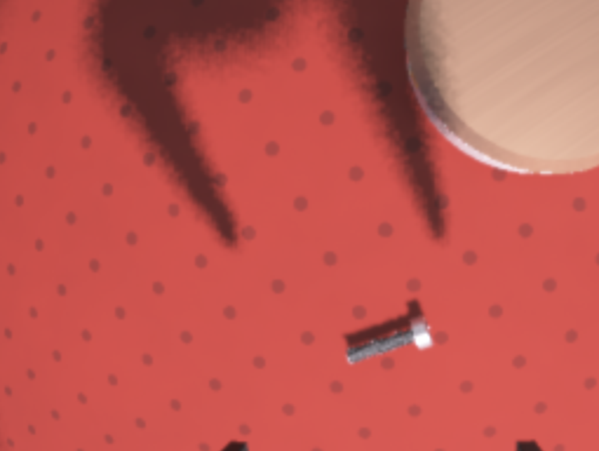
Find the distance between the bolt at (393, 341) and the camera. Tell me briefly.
It's roughly 178mm from the lens.
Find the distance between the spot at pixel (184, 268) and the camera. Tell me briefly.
It's roughly 200mm from the lens.
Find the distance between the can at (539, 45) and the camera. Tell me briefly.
It's roughly 132mm from the lens.
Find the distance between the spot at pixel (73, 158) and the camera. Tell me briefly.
It's roughly 206mm from the lens.
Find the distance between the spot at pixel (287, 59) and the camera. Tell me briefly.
It's roughly 183mm from the lens.
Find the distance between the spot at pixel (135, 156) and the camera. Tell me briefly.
It's roughly 200mm from the lens.
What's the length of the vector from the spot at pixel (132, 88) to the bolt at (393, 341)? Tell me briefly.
It's about 140mm.
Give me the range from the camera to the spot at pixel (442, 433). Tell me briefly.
Approximately 186mm.
